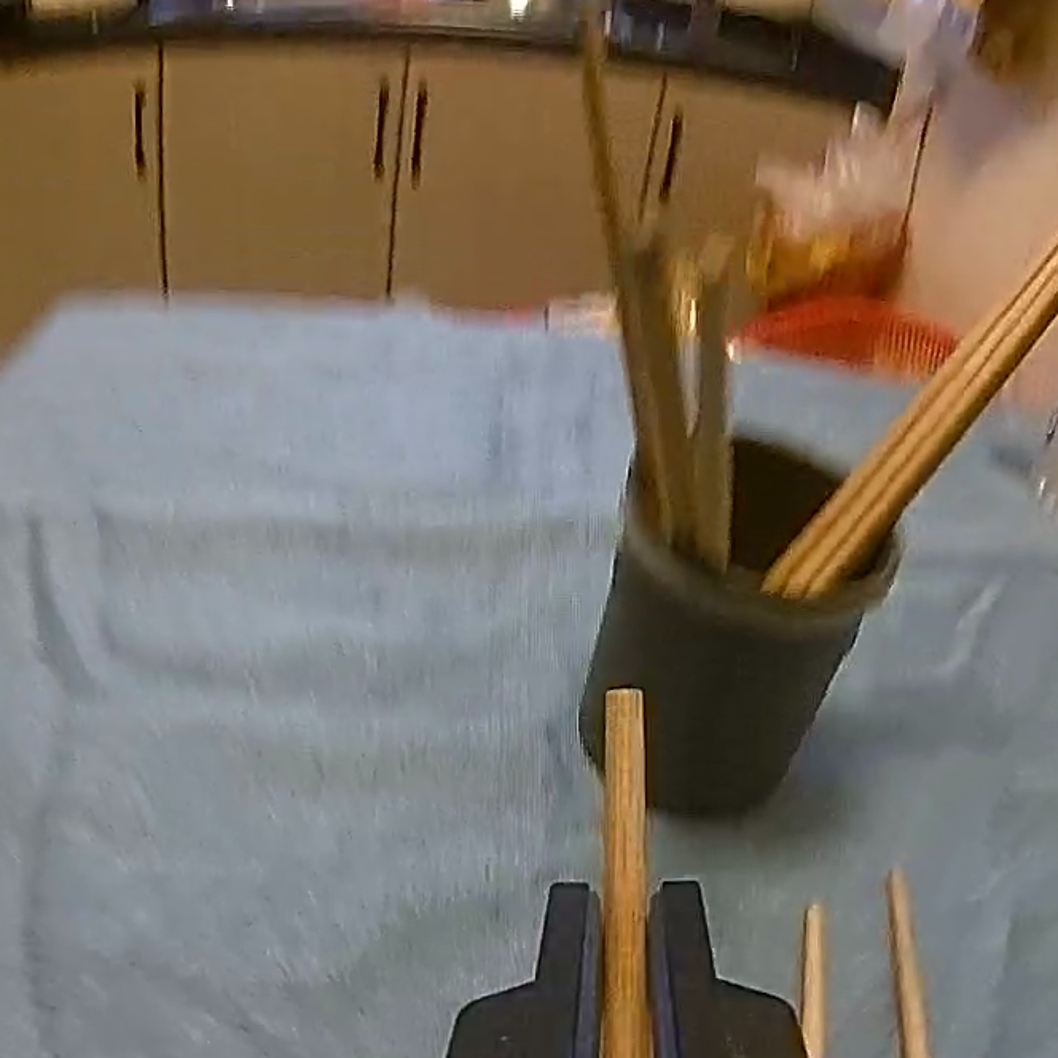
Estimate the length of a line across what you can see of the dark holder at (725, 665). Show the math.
Real size ≈ 7.2 cm
Edges: (613, 566), (828, 685)
Size in pixels = √((828 - 613)² + (685 - 566)²) = 246 px
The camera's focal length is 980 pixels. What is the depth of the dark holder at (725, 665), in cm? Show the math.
Distance from the camera = focal length · real size / size in pixels = 980 · 7.2 / 246 = 28.7 cm
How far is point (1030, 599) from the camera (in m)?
0.45
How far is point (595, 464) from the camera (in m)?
0.46
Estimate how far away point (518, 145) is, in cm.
127.3
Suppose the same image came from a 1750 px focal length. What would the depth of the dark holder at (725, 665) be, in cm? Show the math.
Distance from the camera = focal length · real size / size in pixels = 1750 · 7.2 / 246 = 51.2 cm
